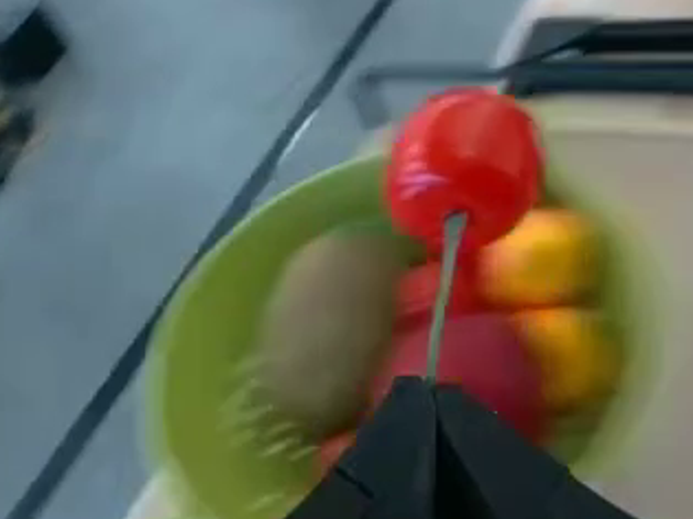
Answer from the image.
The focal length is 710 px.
| depth to pixel (x=163, y=163) (cm) | 237 |
| pixel (x=619, y=199) distance from viewpoint (cm) | 50 |
| camera depth of pixel (x=14, y=148) (cm) | 274 |
| measured depth of pixel (x=135, y=5) (cm) | 335 |
| closest to lens, pixel (x=639, y=194) or pixel (x=181, y=7) | pixel (x=639, y=194) |
| distance from pixel (x=135, y=5) to pixel (x=14, y=148) (cm) | 101 |
| pixel (x=680, y=218) camera range (cm) | 47 |
